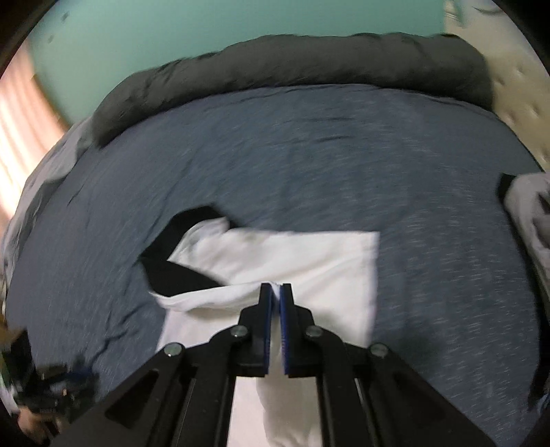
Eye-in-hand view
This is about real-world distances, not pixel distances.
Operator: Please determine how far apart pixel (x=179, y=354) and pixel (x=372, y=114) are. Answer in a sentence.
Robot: distance from pixel (x=179, y=354) to pixel (x=372, y=114) is roughly 553 millimetres
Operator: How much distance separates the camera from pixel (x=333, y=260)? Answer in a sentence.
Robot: From where the picture was taken, pixel (x=333, y=260) is about 233 millimetres away.
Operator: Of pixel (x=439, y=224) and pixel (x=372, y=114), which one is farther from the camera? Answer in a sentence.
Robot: Depth comparison of pixel (x=372, y=114) and pixel (x=439, y=224): the farther is pixel (x=372, y=114).
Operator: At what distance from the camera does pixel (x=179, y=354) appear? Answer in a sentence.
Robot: The camera depth at pixel (x=179, y=354) is 66 millimetres.
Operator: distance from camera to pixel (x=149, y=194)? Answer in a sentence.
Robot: The range from the camera to pixel (x=149, y=194) is 422 millimetres.
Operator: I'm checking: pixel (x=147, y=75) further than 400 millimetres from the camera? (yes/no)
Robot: Yes
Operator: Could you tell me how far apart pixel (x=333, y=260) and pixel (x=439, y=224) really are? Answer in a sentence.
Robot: Pixel (x=333, y=260) and pixel (x=439, y=224) sit about 179 millimetres from each other.
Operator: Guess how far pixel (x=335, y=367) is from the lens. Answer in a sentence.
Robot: Judging by eye, pixel (x=335, y=367) is 61 millimetres from the camera.
